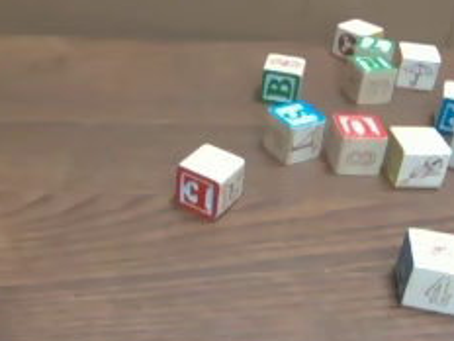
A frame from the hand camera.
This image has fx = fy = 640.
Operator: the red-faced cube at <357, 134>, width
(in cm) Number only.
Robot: 3.8
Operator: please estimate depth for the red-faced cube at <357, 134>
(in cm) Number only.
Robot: 41.9
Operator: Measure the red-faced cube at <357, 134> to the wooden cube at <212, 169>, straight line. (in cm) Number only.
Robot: 11.1
